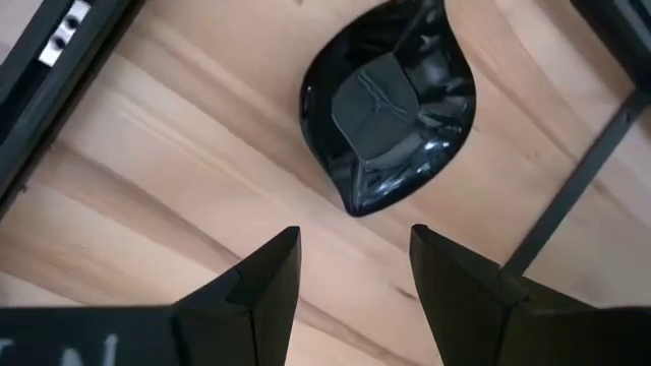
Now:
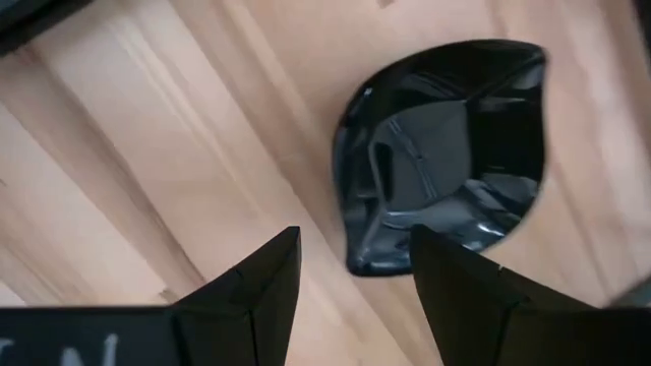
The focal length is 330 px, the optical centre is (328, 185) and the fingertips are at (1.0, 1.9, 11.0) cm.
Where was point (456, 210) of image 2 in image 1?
[412, 141]
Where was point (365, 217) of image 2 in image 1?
[350, 172]
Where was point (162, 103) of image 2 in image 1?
[165, 145]
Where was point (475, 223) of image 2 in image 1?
[425, 143]
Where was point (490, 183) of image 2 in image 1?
[428, 110]
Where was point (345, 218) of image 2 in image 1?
[333, 179]
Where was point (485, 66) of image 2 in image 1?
[397, 18]
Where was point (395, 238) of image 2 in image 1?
[373, 177]
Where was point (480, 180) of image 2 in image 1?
[422, 110]
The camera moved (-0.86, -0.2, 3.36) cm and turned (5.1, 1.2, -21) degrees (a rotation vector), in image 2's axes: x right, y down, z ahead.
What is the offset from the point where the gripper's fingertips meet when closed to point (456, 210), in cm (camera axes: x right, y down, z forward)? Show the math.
In image 1: (412, 141)
Lens distortion: small
Without the rotation = (412, 141) rotated by (-5.1, -1.2, 21) degrees = (409, 202)
Parallax in x = 409 − 456 = -47 px
Pixels from centre = 409 − 328 = 81 px
Depth = (focal length × move right − pixels from centre × move ahead) / parallax = (330 × (-0.86) − 81 × 3.36) / (-47) = (-283.8 − 272.16) / (-47) = -555.96 / (-47) = 11.8 cm
Right of the camera = (x − centre x) × depth / focal length = (456 − 328) × 11.8 / 330 = 4.6 cm
Down from the camera = (y − centre y) × depth / focal length = (210 − 185) × 11.8 / 330 = 0.9 cm
From the fingertips = (right, down, depth) − fingertips = (4.6, 0.9, 11.8) − (1.0, 1.9, 11.0) = (3.6, -1.0, 0.8) cm
Between the fingers? maybe
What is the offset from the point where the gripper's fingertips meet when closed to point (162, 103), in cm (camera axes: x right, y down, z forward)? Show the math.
In image 1: (165, 145)
Lens distortion: small
Without the rotation = (165, 145) rotated by (-5.1, -1.2, 21) degrees = (179, 117)
Parallax in x = 179 − 162 = 17 px
Pixels from centre = 179 − 328 = -149 px
Depth = (focal length × move right − pixels from centre × move ahead) / parallax = (330 × (-0.86) − (-149) × 3.36) / 17 = (-283.8 − (-500.64)) / 17 = 216.84 / 17 = 12.8 cm
Right of the camera = (x − centre x) × depth / focal length = (162 − 328) × 12.8 / 330 = -6.4 cm
Down from the camera = (y − centre y) × depth / focal length = (103 − 185) × 12.8 / 330 = -3.2 cm
From the fingertips = (right, down, depth) − fingertips = (-6.4, -3.2, 12.8) − (1.0, 1.9, 11.0) = (-7.4, -5.1, 1.8) cm
Between the fingers? no
